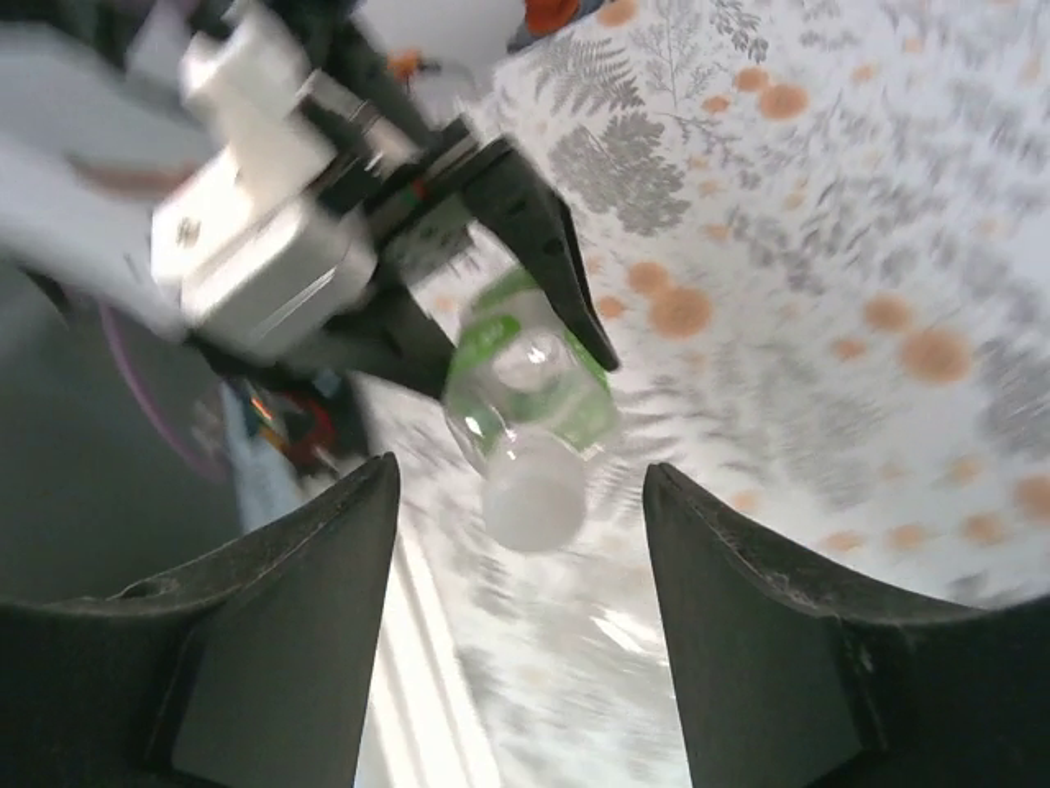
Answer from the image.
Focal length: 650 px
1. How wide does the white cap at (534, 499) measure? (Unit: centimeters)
Around 3.1cm across.
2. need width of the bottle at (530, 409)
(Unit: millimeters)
Close to 59mm.
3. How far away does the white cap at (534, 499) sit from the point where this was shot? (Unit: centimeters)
The depth is 19.5cm.
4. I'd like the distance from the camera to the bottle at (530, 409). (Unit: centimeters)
Its depth is about 22.1cm.
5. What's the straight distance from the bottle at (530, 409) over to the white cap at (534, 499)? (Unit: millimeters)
approx 37mm
